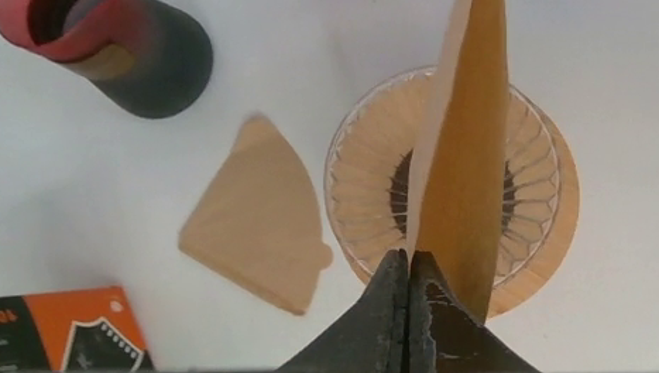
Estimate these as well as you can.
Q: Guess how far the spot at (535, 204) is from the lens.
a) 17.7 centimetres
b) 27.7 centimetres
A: b
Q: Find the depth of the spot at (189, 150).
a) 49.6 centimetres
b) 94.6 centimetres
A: a
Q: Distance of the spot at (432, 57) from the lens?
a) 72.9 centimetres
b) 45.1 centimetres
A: b
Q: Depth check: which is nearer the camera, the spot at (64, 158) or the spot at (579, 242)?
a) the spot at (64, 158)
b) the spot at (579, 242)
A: b
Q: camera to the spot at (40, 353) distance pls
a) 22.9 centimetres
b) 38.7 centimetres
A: b
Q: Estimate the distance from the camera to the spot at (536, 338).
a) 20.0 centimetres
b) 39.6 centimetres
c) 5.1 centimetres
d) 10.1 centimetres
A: b
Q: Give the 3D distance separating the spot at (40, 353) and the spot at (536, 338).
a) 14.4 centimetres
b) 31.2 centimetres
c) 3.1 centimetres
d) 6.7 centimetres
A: b
